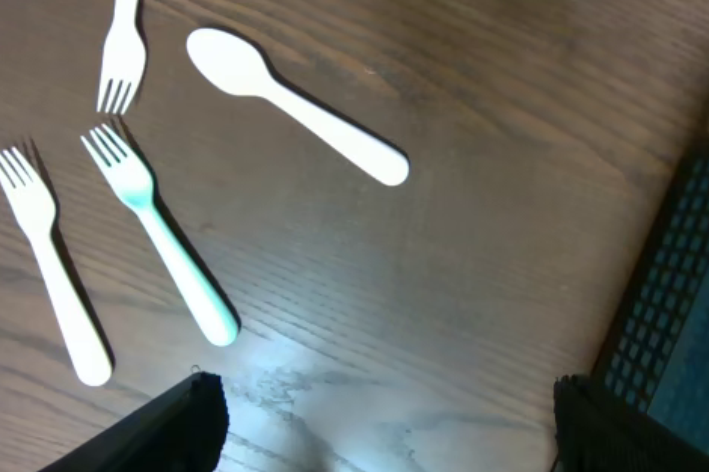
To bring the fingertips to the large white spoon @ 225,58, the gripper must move 4.0 inches to the left, 1.3 inches up and 10.1 inches forward.
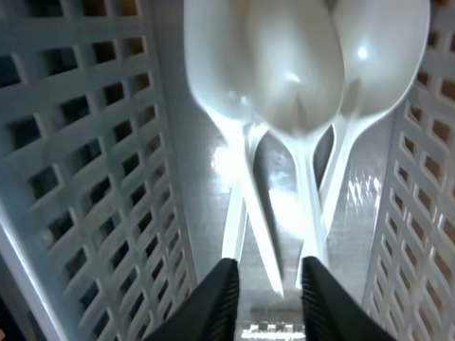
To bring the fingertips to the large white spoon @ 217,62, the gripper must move 0.6 inches to the left, 2.4 inches up and 1.4 inches forward.
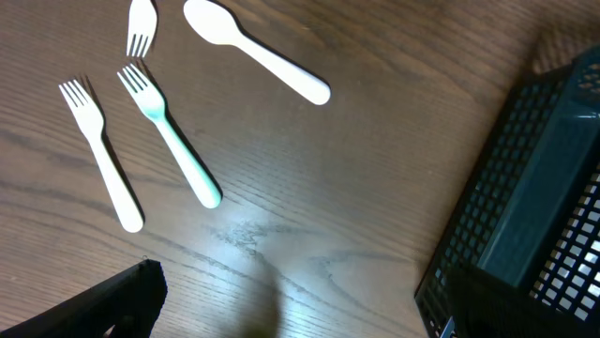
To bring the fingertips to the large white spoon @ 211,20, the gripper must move 3.4 inches to the left, 2.9 inches up and 10.0 inches forward.
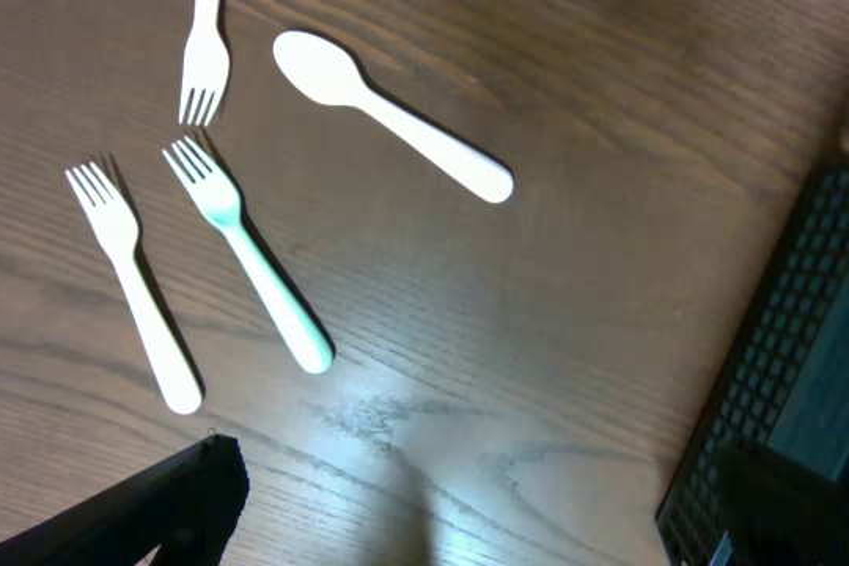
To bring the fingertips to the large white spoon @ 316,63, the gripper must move 3.7 inches to the left, 2.2 inches up and 10.1 inches forward.
